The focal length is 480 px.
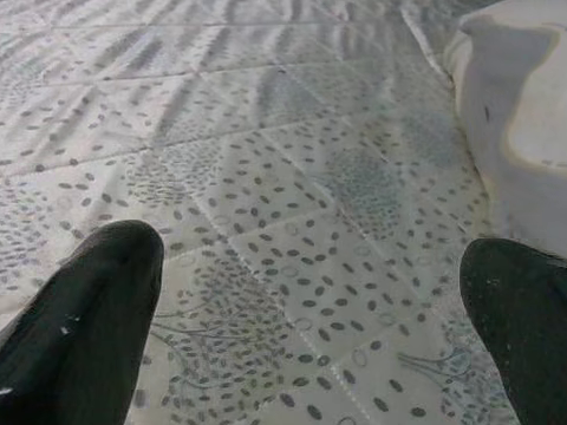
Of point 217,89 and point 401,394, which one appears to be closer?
point 401,394

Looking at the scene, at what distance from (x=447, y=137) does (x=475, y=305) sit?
430 mm

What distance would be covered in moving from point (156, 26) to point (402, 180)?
12.03 inches

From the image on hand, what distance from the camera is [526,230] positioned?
0.34m

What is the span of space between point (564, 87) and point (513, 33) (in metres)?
0.13

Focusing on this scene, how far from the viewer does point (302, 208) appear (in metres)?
0.35

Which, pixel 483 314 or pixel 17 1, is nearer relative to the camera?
pixel 483 314

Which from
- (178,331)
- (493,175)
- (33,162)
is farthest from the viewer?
(493,175)

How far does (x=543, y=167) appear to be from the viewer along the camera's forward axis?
339 millimetres

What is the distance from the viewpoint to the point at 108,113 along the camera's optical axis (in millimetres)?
374

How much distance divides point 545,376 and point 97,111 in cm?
36.7

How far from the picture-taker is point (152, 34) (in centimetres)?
49.2

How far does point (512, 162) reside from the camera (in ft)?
1.24

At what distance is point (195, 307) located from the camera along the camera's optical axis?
0.26 meters

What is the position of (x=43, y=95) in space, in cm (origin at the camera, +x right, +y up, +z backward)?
(-18.5, 9.0, -37.2)

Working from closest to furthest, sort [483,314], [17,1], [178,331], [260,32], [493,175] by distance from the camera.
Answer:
[483,314] → [178,331] → [493,175] → [17,1] → [260,32]

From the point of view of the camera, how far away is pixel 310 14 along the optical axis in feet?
2.14

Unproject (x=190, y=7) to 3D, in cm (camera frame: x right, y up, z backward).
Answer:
(-10.9, 24.0, -56.8)

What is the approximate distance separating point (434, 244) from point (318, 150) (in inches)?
4.88

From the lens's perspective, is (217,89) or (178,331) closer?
(178,331)

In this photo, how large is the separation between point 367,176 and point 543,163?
13.0cm

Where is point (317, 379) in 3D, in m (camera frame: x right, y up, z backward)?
(0.018, -0.087, -0.249)

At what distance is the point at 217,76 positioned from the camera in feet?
1.51
